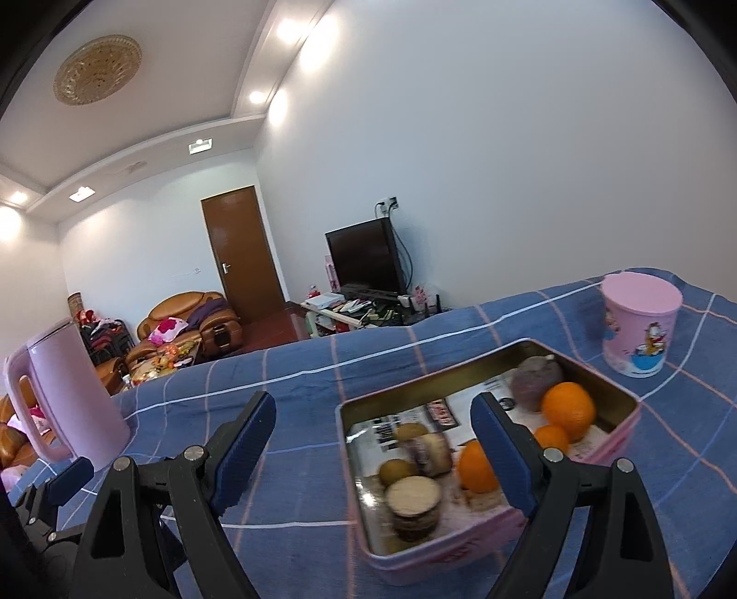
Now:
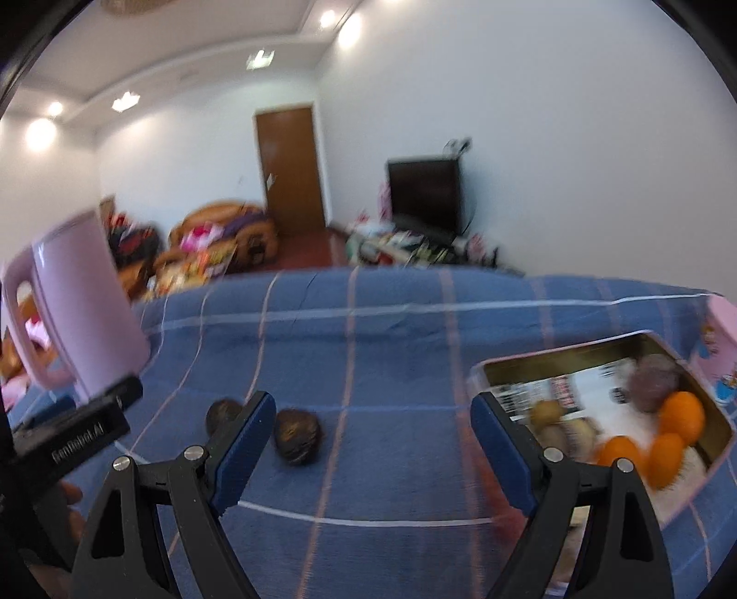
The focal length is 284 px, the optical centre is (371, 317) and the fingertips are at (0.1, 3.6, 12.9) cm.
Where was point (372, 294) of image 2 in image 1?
[278, 367]
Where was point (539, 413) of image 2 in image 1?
[400, 435]
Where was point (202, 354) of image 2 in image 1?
[168, 429]
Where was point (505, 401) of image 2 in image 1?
[378, 431]
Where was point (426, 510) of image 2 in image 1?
[313, 514]
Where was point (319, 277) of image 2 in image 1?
[243, 358]
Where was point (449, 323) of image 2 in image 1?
[337, 378]
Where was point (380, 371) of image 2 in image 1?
[288, 423]
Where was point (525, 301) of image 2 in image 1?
[402, 346]
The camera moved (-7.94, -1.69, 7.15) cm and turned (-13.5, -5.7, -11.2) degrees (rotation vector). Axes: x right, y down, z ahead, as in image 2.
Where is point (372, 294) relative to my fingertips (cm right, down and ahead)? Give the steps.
In image 1: (278, 367)
Lens distortion: too large to triangulate
Depth ≈ 25.8 cm
Right of the camera = (x − centre x) × depth / focal length = (372 − 371) × 25.8 / 284 = 0.1 cm
Down from the camera = (y − centre y) × depth / focal length = (294 − 317) × 25.8 / 284 = -2.1 cm
Offset = (right, down, depth) − fingertips = (0.1, -2.1, 25.8) − (0.1, 3.6, 12.9) = (0.0, -5.7, 12.9) cm
Between the fingers? no
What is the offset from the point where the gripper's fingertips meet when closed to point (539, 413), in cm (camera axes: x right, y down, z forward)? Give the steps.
In image 1: (400, 435)
Lens distortion: too large to triangulate
Depth ≈ 15.6 cm
Right of the camera ≈ 11.1 cm
Down from the camera ≈ 6.3 cm
Offset = (right, down, depth) − fingertips = (11.1, 6.3, 15.6) − (0.1, 3.6, 12.9) = (11.0, 2.7, 2.7) cm
Between the fingers? no
